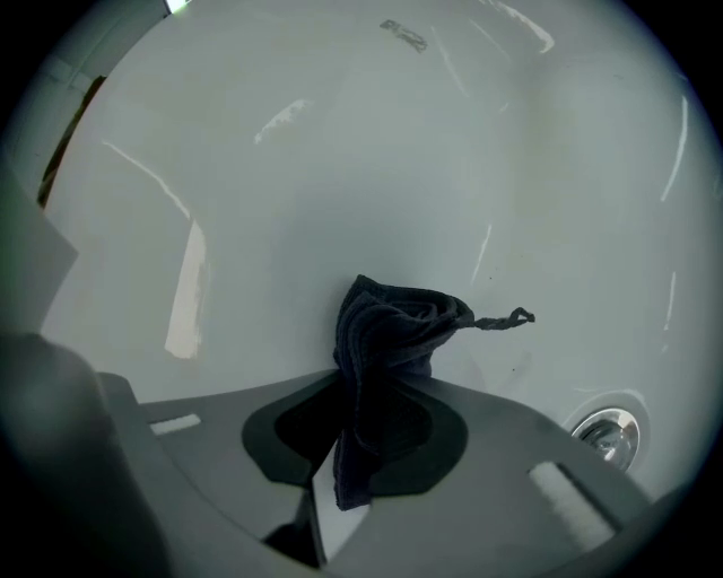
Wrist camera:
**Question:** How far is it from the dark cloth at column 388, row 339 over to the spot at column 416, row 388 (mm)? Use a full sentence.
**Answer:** The estimated distance from the spot at column 416, row 388 to the dark cloth at column 388, row 339 is 33 mm.

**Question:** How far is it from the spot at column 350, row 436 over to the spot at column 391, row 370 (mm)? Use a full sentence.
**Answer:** The estimated distance from the spot at column 391, row 370 to the spot at column 350, row 436 is 51 mm.

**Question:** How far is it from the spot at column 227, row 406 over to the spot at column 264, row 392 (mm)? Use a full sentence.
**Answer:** The estimated distance from the spot at column 264, row 392 to the spot at column 227, row 406 is 18 mm.

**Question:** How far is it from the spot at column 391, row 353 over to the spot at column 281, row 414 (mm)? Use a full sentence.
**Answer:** The estimated distance from the spot at column 281, row 414 to the spot at column 391, row 353 is 66 mm.

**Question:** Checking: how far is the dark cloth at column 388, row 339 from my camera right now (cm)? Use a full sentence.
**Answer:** The z-distance from the camera to the dark cloth at column 388, row 339 is 9.9 cm.

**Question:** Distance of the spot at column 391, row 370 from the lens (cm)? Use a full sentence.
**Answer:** The spot at column 391, row 370 is at a depth of 9.7 cm.

